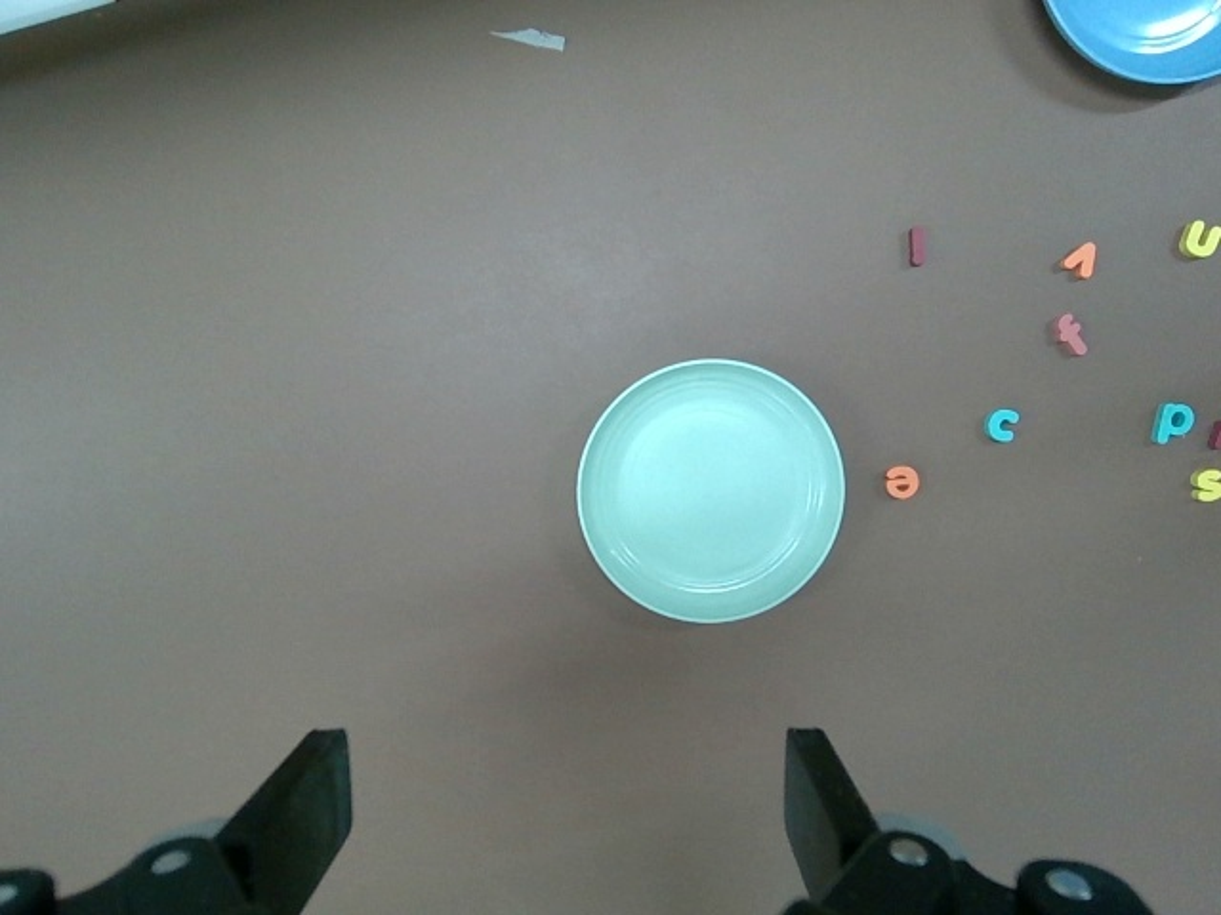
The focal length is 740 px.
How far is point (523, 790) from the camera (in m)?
0.597
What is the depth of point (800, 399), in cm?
53.7
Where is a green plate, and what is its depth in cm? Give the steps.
Location: (710, 477)
Endpoints: (577, 491), (844, 491)
Size in pixels = 844 − 577 = 267 px
Physical size ≈ 19.7 cm
Distance from the camera = focal length × physical size ÷ size in pixels = 740 × 19.7 ÷ 267 = 54.6 cm
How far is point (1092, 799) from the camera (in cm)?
59.6
